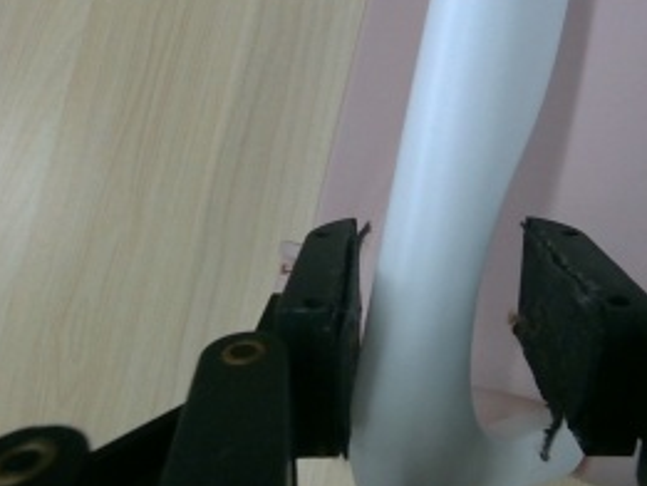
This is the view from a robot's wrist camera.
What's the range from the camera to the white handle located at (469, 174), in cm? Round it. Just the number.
8
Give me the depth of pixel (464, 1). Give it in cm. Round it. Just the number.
8
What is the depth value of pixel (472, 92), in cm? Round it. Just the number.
8
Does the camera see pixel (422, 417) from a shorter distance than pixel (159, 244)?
yep
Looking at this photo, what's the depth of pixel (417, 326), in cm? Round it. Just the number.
8
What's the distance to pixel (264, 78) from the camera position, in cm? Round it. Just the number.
32
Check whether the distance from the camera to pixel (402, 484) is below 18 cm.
yep
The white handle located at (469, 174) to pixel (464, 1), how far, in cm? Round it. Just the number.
3
